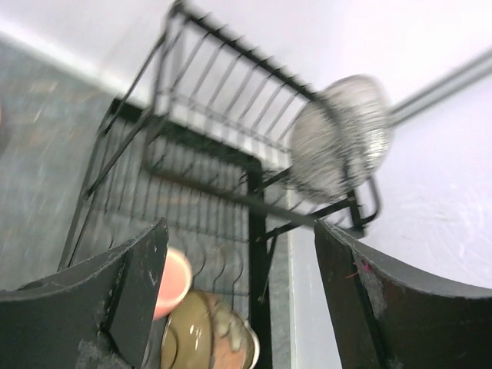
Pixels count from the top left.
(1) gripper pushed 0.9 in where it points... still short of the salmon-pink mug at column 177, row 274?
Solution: yep
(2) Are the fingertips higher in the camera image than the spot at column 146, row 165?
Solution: Nope.
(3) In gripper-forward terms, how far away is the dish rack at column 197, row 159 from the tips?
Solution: Looks like 317 mm.
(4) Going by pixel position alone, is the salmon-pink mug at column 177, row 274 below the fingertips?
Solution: Yep.
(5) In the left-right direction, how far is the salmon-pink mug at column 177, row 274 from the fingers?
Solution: It comes to 68 mm to the left.
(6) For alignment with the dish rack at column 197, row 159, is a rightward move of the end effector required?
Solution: nope
